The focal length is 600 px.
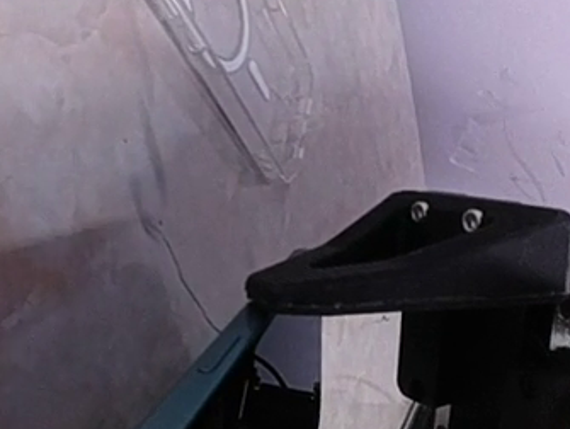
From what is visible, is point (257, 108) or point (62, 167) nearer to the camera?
point (62, 167)

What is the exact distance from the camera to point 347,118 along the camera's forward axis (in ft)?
1.245

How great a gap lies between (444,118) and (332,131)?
1.268 feet

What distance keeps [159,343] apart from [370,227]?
0.069 m

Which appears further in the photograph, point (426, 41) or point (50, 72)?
point (426, 41)

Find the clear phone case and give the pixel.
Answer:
[218,34]

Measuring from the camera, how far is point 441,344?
186mm

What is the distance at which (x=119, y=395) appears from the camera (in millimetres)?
150

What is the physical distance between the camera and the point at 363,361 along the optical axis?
357 millimetres

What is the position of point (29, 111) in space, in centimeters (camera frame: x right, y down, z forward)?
(-5.9, -2.5, 13.1)

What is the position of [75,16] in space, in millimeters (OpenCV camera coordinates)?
(-55, -54, 149)

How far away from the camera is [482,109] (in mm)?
671

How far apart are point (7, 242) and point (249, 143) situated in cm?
13.1

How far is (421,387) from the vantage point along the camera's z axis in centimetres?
19.5

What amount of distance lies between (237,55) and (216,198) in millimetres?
65

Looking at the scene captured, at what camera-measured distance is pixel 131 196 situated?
0.165 metres

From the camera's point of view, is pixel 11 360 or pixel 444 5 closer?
pixel 11 360

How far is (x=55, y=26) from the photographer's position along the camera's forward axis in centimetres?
14.2
